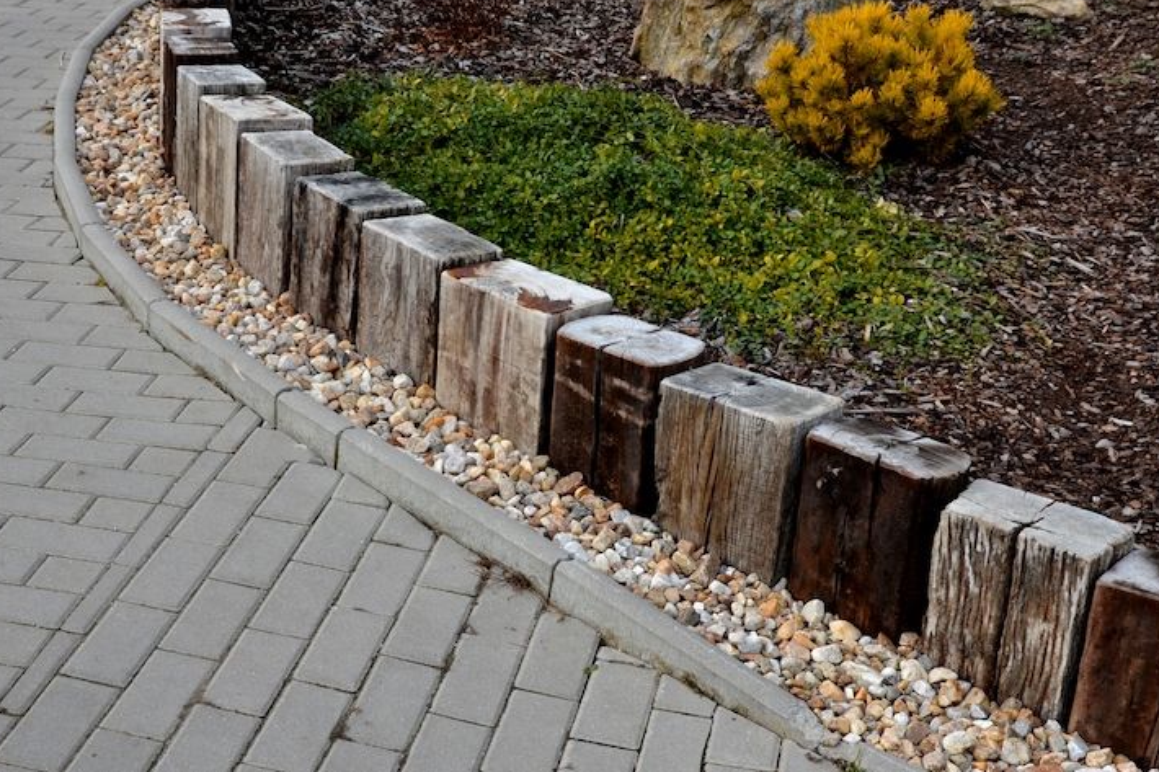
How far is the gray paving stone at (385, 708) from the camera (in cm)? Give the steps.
Opposite edges: (409, 661), (373, 746)
Real size ~ 20.5 cm
Size in pixels = sqrt((409 - 373)**2 + (746 - 661)**2) = 92 px
Focal length ~ 1580 px
Depth = focal length * real size / size in pixels = 1580 * 20.5 / 92 = 352.1 cm
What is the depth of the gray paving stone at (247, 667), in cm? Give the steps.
Opposite edges: (276, 634), (231, 710)
Real size ~ 20.3 cm
Size in pixels = sqrt((276 - 231)**2 + (710 - 634)**2) = 88 px
Depth = focal length * real size / size in pixels = 1580 * 20.3 / 88 = 364.5 cm
